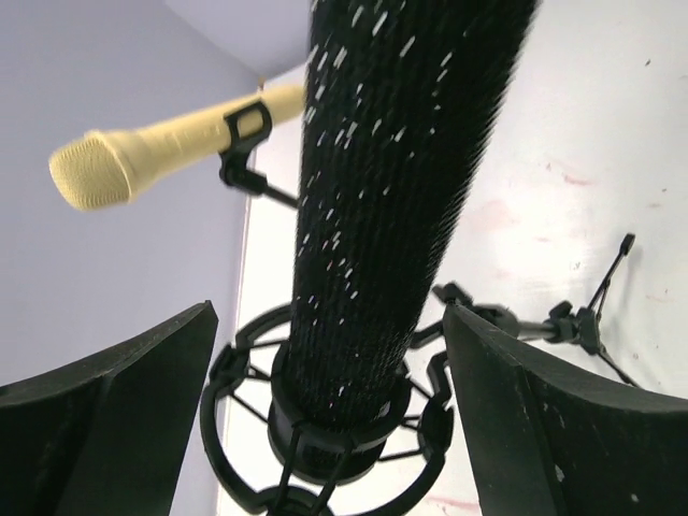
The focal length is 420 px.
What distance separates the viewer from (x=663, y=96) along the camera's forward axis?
17.61 inches

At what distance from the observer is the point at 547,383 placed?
0.080m

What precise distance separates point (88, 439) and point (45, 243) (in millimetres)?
573

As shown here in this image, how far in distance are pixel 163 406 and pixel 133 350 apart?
0.74 inches

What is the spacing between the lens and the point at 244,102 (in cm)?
34.6

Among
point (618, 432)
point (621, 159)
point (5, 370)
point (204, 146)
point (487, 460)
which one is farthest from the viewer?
point (5, 370)

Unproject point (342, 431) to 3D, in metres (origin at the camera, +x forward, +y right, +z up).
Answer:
(0.136, -0.001, -0.055)

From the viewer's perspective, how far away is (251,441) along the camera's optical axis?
0.674m

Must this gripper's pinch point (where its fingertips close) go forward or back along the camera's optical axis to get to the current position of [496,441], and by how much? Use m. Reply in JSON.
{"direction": "back", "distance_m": 0.049}

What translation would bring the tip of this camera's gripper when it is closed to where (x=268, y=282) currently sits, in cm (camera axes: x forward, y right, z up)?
(58.4, -13.0, -1.4)

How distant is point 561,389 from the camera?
76mm

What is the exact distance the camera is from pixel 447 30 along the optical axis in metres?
0.063

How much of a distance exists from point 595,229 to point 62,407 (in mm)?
507

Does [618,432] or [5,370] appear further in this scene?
[5,370]

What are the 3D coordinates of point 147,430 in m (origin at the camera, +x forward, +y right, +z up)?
(0.100, -0.047, -0.040)

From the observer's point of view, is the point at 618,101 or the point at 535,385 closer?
the point at 535,385

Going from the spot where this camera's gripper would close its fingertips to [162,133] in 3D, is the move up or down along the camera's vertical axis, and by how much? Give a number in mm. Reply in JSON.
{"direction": "up", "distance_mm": 110}

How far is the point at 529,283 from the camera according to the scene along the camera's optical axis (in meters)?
0.485

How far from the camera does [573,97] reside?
19.78 inches

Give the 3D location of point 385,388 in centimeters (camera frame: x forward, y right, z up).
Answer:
(13.0, 1.2, -3.9)

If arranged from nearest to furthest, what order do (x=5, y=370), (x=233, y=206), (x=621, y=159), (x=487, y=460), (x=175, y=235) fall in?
(x=487, y=460), (x=621, y=159), (x=5, y=370), (x=175, y=235), (x=233, y=206)

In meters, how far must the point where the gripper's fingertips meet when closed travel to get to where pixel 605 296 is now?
0.400

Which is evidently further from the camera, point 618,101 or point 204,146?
point 618,101

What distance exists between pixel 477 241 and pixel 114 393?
49.8 centimetres

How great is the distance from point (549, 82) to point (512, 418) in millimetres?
550

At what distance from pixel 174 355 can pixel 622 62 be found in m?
0.575

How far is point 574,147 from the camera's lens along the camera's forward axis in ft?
1.603
